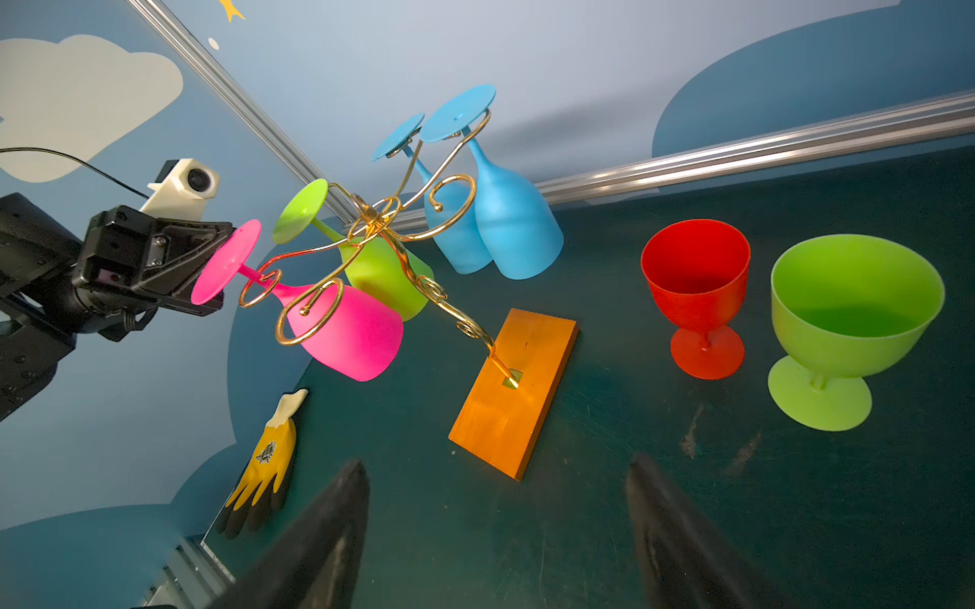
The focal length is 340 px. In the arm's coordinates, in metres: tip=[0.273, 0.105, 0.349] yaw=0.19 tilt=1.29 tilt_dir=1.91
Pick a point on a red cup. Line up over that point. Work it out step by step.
Red cup: at (695, 259)
Where the gripper would land: (664, 601)
Error right in the image ≈ 0.128 m
Error up in the image ≈ 0.234 m
Image right, in the arm's axes = (cos(yaw), sin(yaw)) = (cos(0.19), sin(0.19)) = (0.982, 0.189)
Image up, in the arm's axes = (-sin(yaw), cos(yaw)) = (-0.189, 0.982)
Move = error right × image right + error up × image up = 0.128 × (0.982, 0.189) + 0.234 × (-0.189, 0.982) = (0.081, 0.254) m
New position = tip + move = (0.273, 0.105) + (0.081, 0.254) = (0.354, 0.359) m
Length of the move = √(0.081² + 0.254²) = 0.267 m
Lined up to begin with (within 0.02 m)? 0.267 ≥ 0.02, so no
